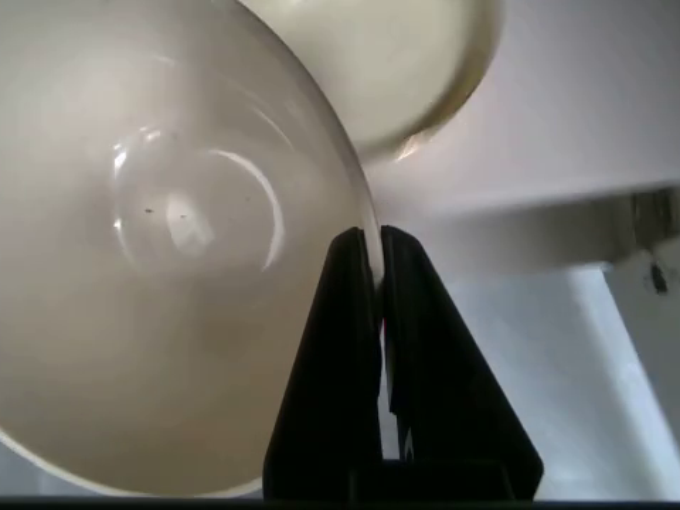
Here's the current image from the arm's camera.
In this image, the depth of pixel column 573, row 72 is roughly 24.9 centimetres.
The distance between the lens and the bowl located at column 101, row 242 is 19.3 centimetres.
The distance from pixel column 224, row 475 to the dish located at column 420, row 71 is 23.5 centimetres.
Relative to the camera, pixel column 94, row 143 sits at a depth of 18.6 centimetres.
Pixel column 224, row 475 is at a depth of 15.4 centimetres.
